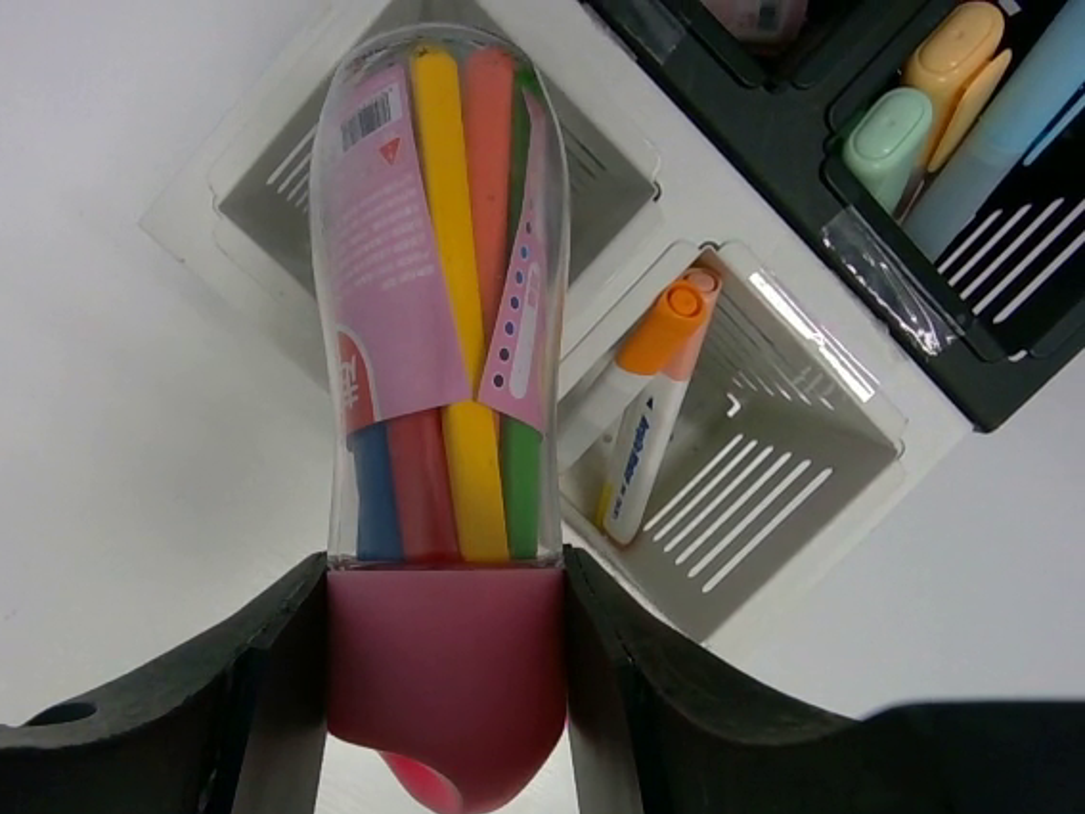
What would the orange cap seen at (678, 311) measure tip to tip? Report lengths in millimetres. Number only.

30

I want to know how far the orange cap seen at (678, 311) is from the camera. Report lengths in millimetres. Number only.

185

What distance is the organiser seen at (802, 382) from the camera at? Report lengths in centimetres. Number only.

21.1

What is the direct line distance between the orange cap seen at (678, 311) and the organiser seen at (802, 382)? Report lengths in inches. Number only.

2.0

